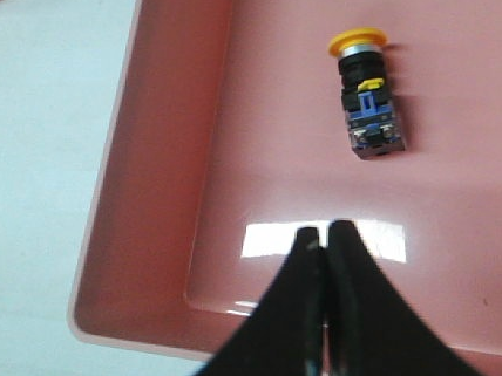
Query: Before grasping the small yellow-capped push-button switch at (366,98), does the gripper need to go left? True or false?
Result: False
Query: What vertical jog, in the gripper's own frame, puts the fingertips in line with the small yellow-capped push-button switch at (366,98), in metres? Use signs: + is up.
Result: -0.034
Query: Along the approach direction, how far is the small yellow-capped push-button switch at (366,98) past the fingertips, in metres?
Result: 0.201
